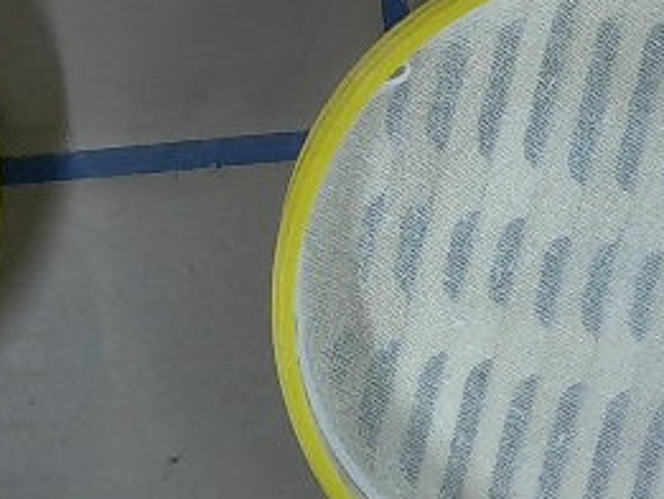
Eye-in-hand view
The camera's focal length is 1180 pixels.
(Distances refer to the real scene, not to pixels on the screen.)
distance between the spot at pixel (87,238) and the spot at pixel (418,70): 13.3 cm
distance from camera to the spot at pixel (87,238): 42.2 cm
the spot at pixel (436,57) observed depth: 38.1 cm
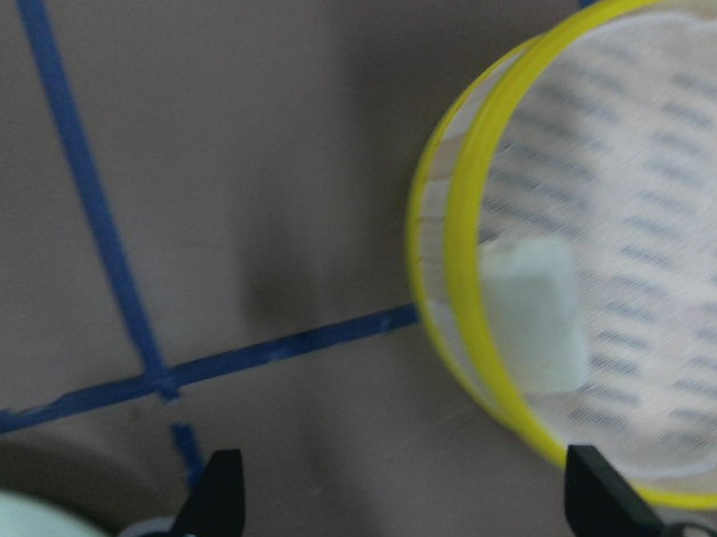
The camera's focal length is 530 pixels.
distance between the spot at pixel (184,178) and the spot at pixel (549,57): 14.8 cm
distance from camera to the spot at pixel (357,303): 24.0 cm
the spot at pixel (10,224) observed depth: 21.5 cm
